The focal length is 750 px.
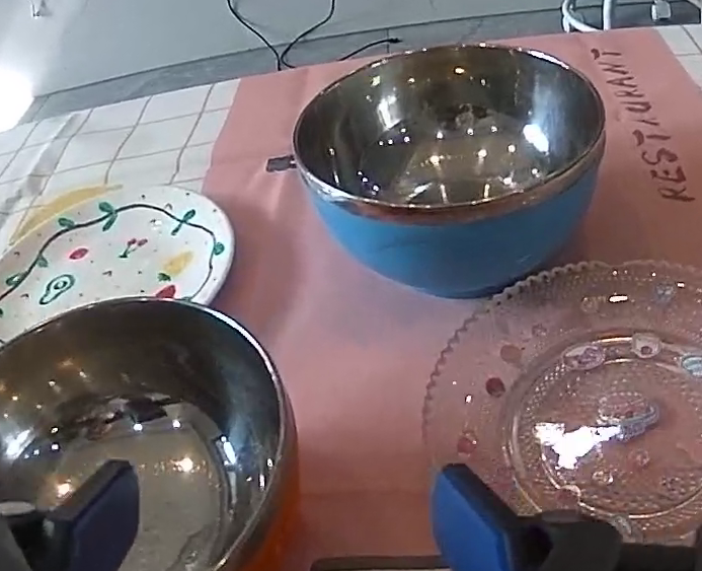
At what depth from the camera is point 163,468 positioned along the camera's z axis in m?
0.233

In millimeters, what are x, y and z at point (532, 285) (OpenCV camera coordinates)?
(71, 0, 293)

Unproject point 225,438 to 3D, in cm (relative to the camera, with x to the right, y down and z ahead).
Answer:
(-3.8, 4.7, 23.0)

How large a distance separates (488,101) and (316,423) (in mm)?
156

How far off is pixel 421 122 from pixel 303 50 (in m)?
1.205

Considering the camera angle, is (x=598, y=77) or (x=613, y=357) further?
(x=598, y=77)

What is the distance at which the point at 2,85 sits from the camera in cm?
157.4

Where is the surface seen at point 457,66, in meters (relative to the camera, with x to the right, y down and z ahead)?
(0.048, -0.097, 0.326)

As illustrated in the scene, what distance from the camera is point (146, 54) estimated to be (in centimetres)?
152.0

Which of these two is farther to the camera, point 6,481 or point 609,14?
point 609,14

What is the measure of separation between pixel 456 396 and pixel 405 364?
3.3cm

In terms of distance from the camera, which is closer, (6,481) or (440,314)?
(6,481)

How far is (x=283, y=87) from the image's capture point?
0.487 meters

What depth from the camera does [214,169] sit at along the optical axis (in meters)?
0.423

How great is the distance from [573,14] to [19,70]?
46.30 inches

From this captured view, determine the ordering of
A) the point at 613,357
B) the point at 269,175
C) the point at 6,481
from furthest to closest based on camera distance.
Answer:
the point at 269,175 → the point at 613,357 → the point at 6,481

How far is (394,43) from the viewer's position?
140.9cm

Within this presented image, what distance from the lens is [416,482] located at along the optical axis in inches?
9.94

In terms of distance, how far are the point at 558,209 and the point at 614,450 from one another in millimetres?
86

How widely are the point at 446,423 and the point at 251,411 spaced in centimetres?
7.4

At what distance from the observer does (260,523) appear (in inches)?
6.96

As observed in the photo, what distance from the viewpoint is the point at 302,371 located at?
0.299m

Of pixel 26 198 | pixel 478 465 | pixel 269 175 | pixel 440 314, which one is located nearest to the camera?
pixel 478 465
